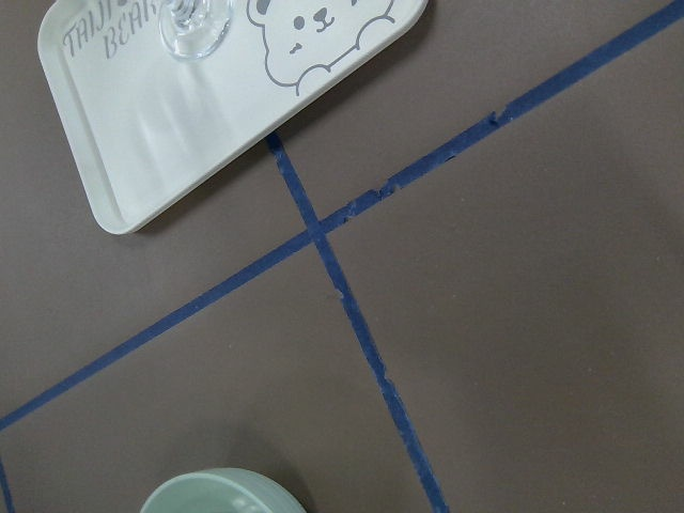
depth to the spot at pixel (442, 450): 28.9 cm
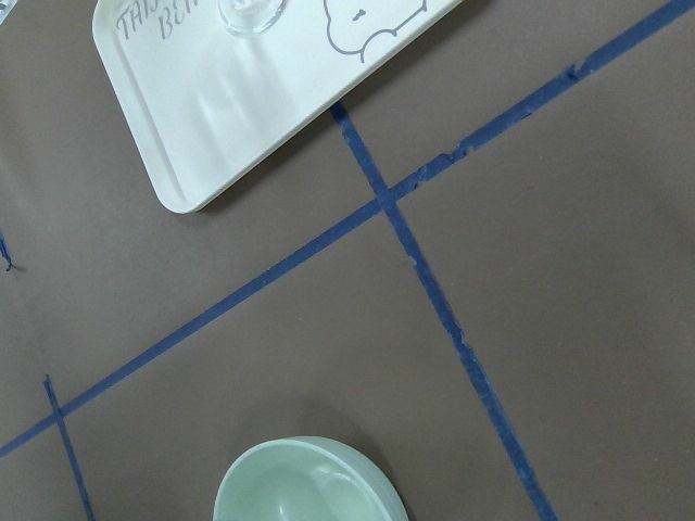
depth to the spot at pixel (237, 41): 38.5 cm
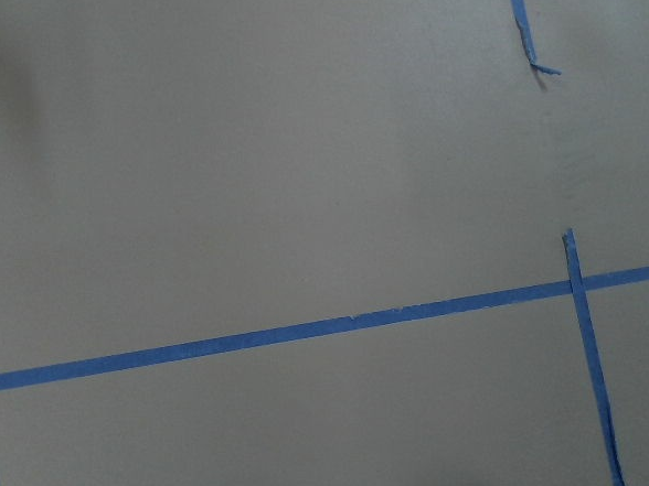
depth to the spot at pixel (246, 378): 33.1 cm
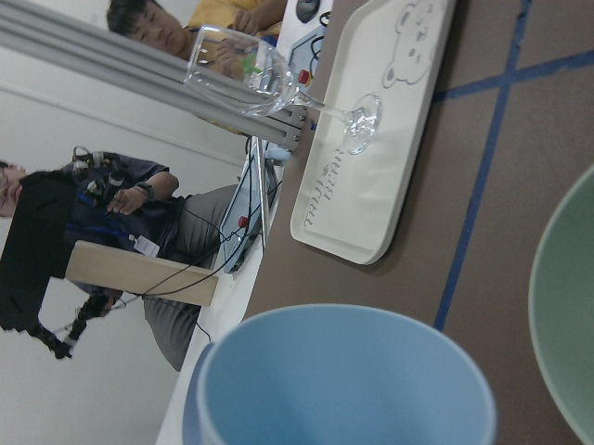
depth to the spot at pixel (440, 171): 35.5 cm
